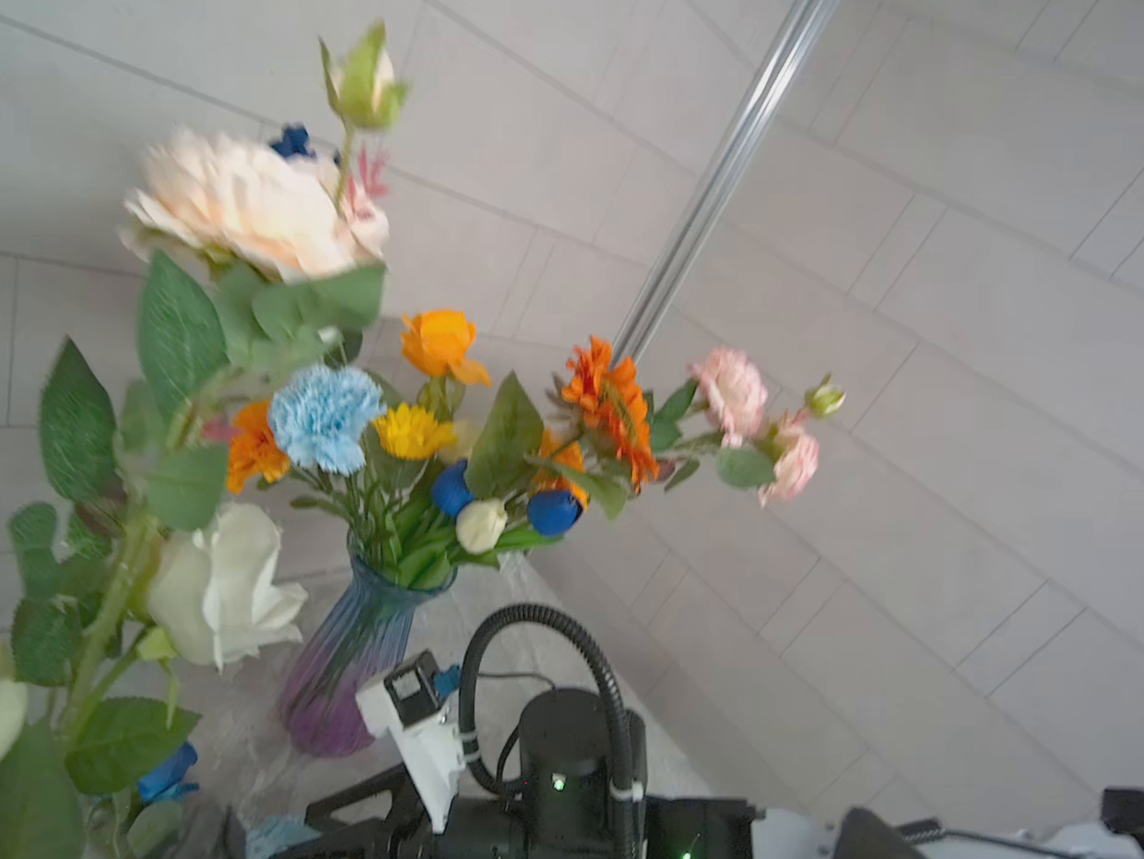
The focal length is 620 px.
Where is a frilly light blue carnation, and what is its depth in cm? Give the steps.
Pixel: (324, 408)
Edges: (271, 408), (366, 425)
Apparent size = sqrt((366 - 271)^2 + (425 - 408)^2) = 97 px
Real size: about 5.8 cm
Distance from the camera = focal length * real size / apparent size = 620 * 5.8 / 97 = 37.1 cm
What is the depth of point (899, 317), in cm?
73.2
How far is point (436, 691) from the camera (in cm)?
39.2
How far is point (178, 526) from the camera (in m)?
0.211
